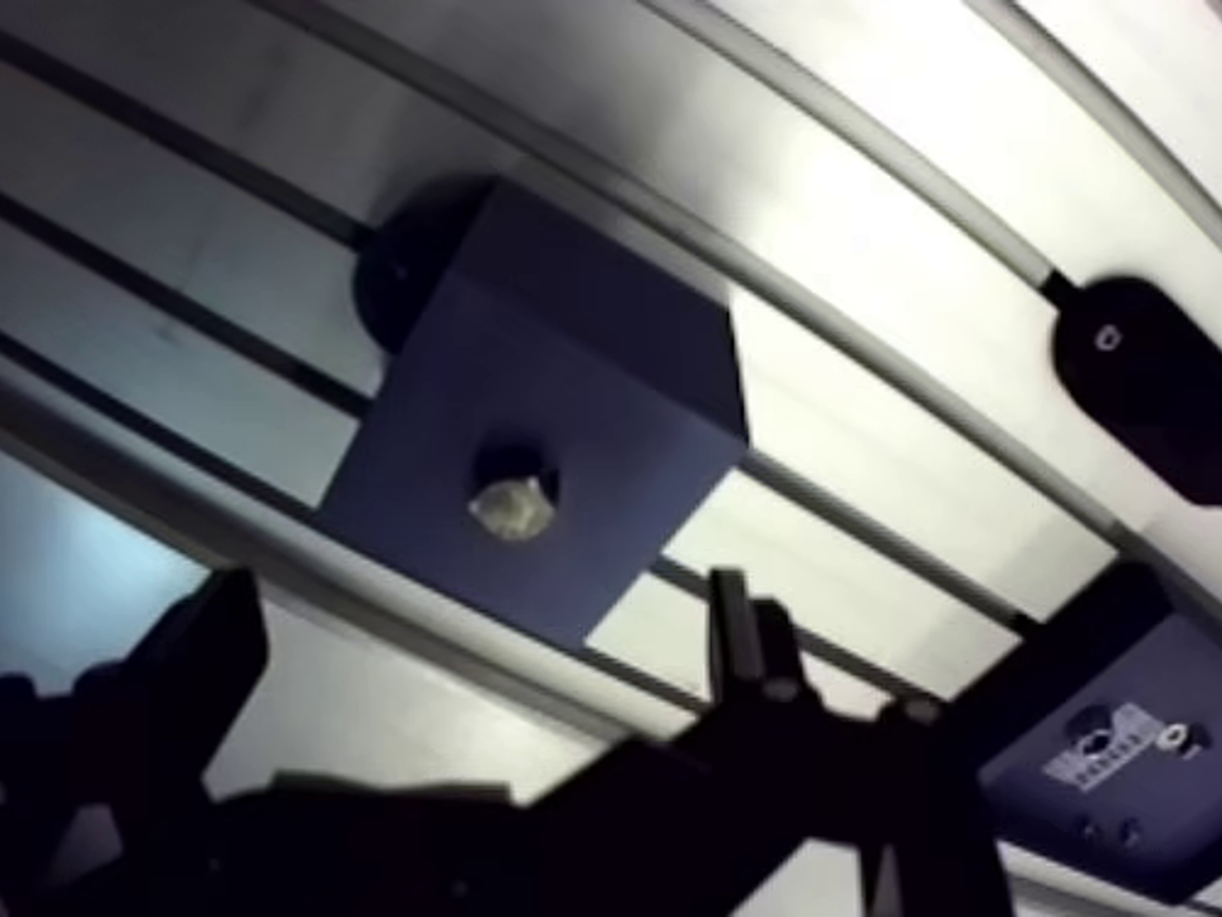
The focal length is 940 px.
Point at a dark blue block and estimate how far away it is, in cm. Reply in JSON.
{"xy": [567, 352], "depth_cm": 19.0}
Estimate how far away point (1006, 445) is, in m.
0.29
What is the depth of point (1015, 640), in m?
0.33
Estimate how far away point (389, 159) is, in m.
0.23
